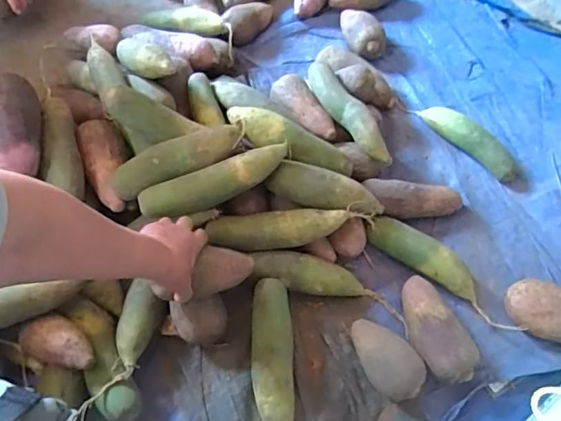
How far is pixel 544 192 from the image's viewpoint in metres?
0.844

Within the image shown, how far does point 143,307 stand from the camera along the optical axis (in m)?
0.707

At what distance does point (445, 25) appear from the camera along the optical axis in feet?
3.475

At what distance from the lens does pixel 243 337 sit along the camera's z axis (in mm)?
720

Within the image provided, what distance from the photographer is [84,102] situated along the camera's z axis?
880 millimetres

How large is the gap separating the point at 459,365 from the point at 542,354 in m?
0.161

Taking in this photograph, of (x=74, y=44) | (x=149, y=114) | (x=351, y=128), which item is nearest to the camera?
(x=149, y=114)

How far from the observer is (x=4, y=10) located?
945mm

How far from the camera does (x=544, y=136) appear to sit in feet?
2.988

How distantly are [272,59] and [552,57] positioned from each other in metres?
0.574

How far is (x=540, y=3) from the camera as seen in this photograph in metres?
1.056

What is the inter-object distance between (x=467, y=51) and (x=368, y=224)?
0.503 metres

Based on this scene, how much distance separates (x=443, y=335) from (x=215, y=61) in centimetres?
59.9

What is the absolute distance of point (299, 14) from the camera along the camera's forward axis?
1036 mm

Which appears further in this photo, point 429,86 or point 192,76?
point 429,86

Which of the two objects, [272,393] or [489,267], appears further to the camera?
[489,267]

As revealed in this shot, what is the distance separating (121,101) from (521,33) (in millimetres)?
823

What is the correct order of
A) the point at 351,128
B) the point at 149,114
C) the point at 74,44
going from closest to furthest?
1. the point at 149,114
2. the point at 351,128
3. the point at 74,44

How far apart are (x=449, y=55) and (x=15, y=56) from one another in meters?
0.878

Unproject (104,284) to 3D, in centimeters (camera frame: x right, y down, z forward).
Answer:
(-25.1, 10.5, 73.3)

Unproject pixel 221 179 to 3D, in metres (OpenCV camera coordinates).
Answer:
(-0.082, -0.044, 0.706)

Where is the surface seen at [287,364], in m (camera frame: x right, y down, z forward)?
(0.010, 0.206, 0.671)

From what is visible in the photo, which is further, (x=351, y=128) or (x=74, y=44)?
(x=74, y=44)
